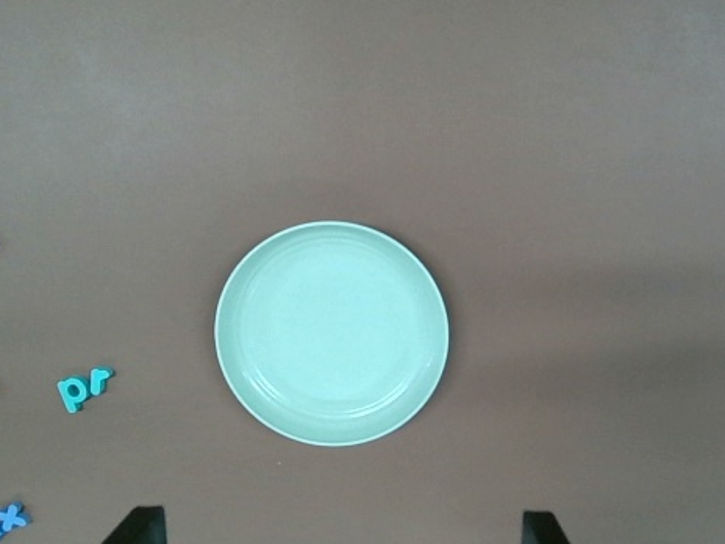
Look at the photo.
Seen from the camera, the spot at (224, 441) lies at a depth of 56.2 cm.
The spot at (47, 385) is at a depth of 56.0 cm.
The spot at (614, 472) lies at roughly 54.8 cm from the camera.
